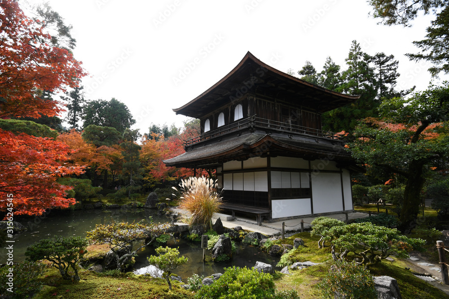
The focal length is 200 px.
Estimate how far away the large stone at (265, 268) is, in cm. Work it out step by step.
Endpoints: (254, 266), (274, 272)
Real size ≈ 39.2 cm
Size in pixels = √((274 - 254)² + (272 - 266)²) = 21 px
Distance from the camera = focal length · real size / size in pixels = 200 · 39.2 / 21 = 373.3 cm
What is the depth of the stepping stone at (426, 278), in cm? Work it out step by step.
Endpoints: (414, 275), (435, 279)
Real size ≈ 39.1 cm
Size in pixels = √((435 - 414)² + (279 - 275)²) = 21 px
Distance from the camera = focal length · real size / size in pixels = 200 · 39.1 / 21 = 372.4 cm
